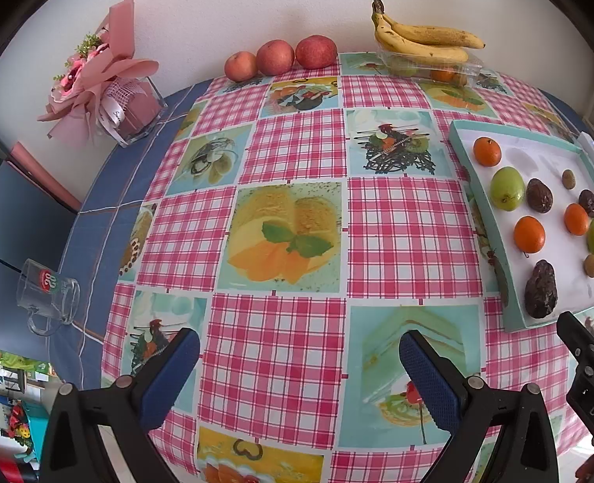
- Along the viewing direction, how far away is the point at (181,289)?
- 22.7 cm.
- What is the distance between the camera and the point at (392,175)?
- 23.0 cm.
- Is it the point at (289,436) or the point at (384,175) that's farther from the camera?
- The point at (384,175).
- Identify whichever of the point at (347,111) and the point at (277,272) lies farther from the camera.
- The point at (347,111).
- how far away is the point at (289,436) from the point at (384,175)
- 25.6 cm.
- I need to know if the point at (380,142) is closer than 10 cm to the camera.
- Nope.
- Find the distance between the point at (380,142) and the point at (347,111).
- 7.3 cm.
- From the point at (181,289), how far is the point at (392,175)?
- 24.9 cm.
